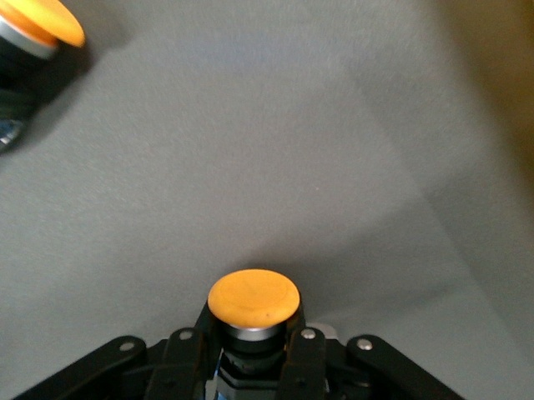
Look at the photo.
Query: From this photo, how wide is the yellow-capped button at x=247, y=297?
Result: 3.8 cm
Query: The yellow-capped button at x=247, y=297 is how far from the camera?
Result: 13.5 cm
